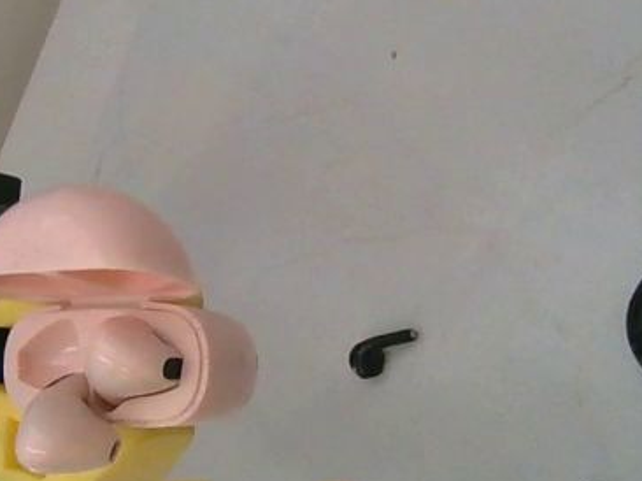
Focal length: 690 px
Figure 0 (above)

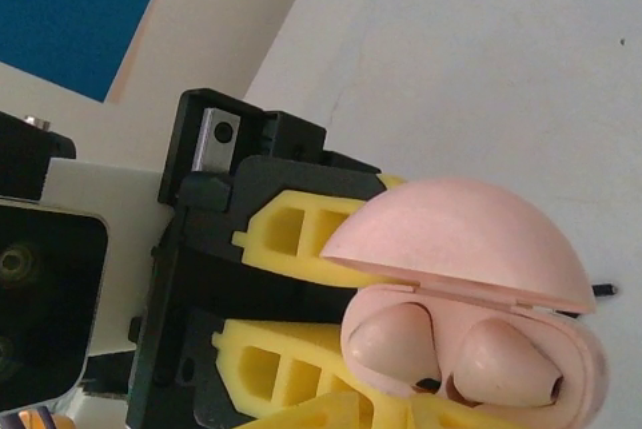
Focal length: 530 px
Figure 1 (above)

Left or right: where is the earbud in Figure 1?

right

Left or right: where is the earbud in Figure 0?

left

